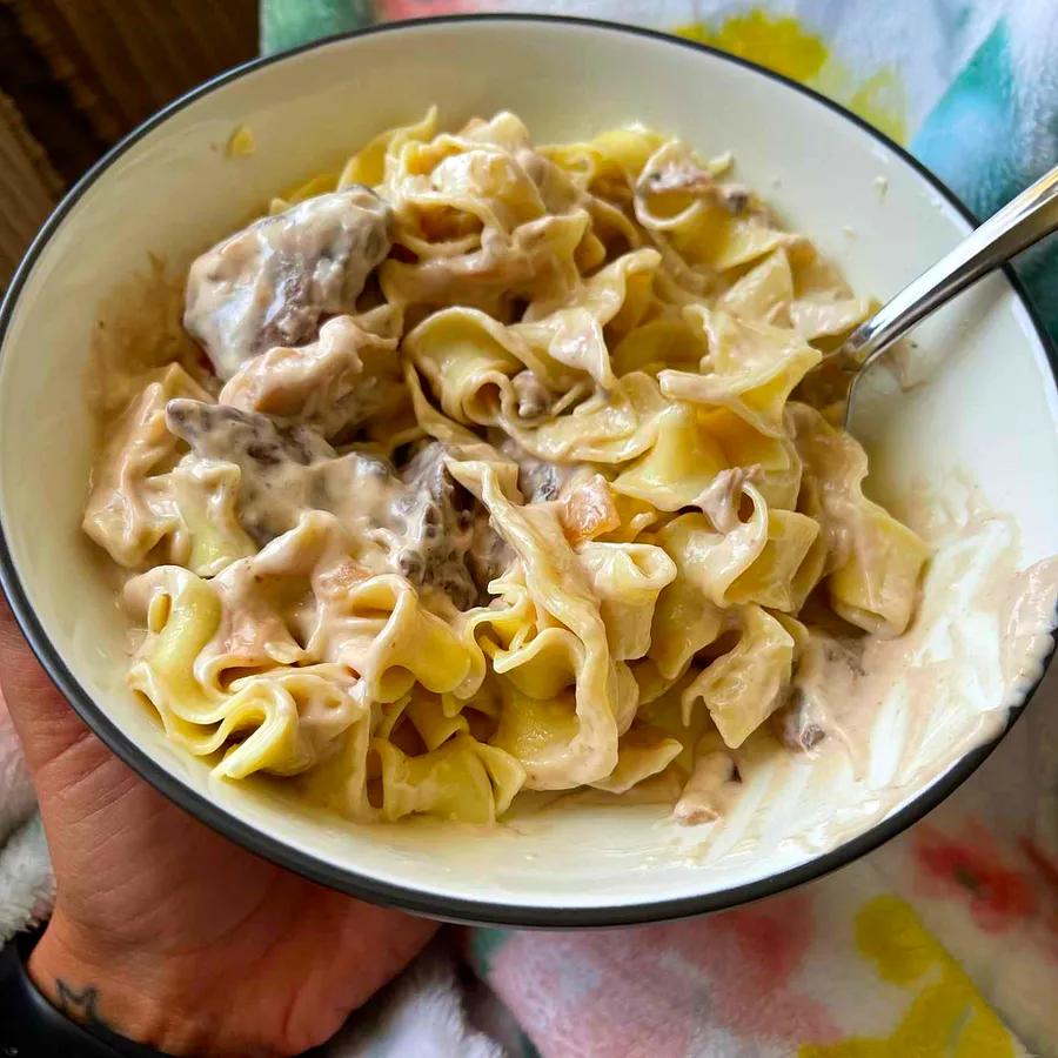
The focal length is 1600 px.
**Depth estimate for the meat chunk located at column 283, row 468, please.**
10.6 inches

**Find the true width of the meat chunk located at column 283, row 468.**
0.8 inches

